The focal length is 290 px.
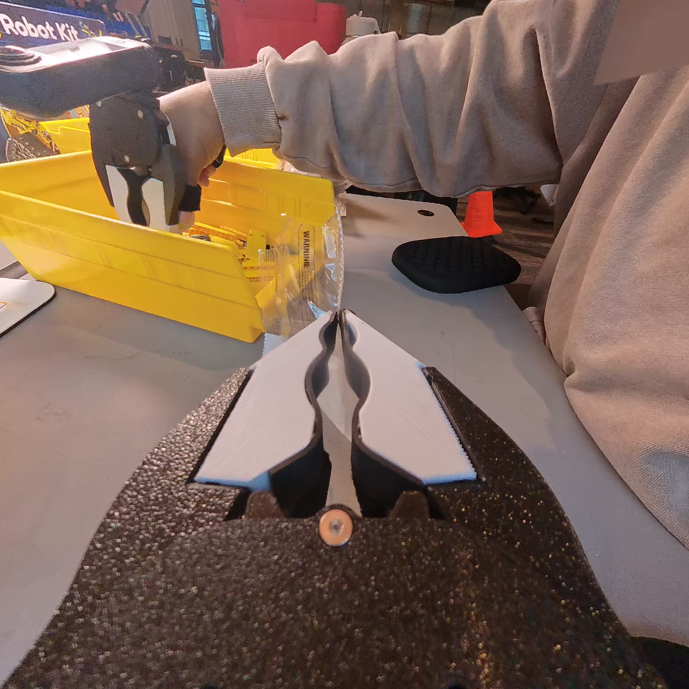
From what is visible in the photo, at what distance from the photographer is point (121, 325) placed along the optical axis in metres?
0.279

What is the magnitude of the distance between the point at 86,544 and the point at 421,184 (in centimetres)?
42.8

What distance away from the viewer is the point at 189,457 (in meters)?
0.068

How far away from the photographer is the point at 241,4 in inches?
29.10

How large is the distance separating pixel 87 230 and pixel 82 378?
118mm

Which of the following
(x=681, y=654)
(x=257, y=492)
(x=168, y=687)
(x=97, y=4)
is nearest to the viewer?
(x=168, y=687)

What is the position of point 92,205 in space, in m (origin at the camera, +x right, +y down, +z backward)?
(-0.308, -0.169, -0.352)

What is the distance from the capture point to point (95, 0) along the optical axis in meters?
0.464

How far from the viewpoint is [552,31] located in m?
0.248

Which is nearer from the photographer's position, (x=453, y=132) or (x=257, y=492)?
(x=257, y=492)

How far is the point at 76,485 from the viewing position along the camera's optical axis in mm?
174

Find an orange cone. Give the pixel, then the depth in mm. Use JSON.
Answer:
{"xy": [481, 216], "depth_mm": 2277}

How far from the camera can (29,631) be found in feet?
0.425

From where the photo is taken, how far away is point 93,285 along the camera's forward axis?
0.287 meters

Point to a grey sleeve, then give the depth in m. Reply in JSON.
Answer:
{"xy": [373, 123], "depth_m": 0.310}

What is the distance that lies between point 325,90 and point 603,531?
430mm

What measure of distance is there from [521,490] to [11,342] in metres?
0.378

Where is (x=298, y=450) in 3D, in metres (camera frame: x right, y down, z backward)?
(-0.011, 0.026, -0.070)

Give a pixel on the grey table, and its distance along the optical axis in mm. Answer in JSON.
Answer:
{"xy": [112, 391], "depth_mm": 224}

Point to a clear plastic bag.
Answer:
[298,276]

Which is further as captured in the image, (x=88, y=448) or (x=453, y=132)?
(x=453, y=132)

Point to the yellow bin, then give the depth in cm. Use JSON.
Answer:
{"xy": [130, 261], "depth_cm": 24.2}
